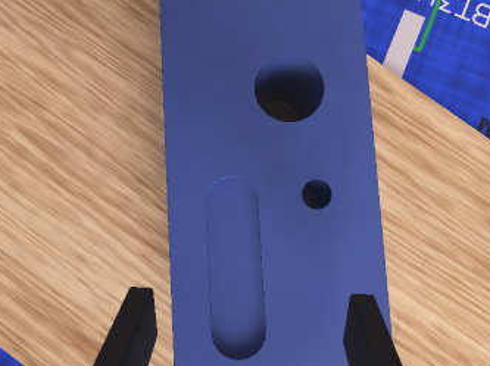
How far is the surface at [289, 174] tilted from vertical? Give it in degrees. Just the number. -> 90
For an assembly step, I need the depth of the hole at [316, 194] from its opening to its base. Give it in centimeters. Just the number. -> 2.3
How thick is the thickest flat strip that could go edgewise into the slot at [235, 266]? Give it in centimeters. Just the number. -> 2.2
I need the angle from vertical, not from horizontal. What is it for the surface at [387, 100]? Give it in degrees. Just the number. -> 90
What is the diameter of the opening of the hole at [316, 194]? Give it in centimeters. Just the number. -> 1.3
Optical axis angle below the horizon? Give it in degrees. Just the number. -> 84
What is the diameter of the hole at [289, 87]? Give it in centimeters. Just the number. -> 3.0
